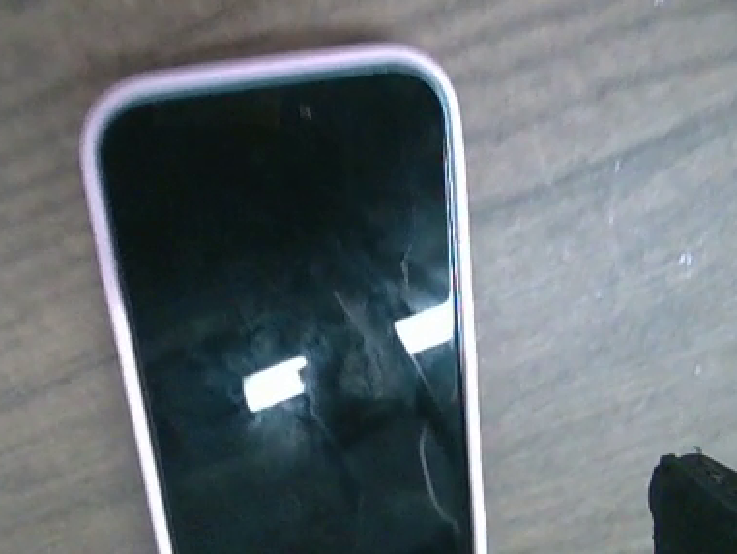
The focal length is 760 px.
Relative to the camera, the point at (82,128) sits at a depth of 15.2 centimetres.
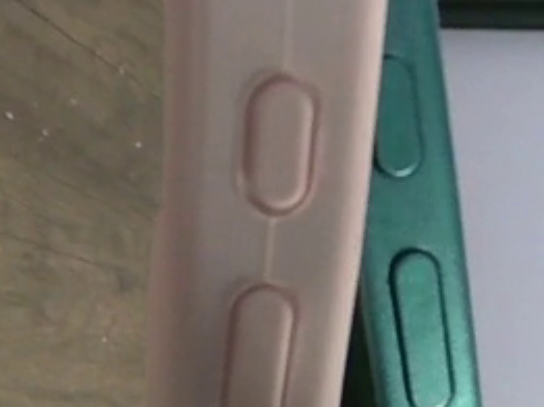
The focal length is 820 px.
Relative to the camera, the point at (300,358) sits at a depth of 4.8 centimetres.
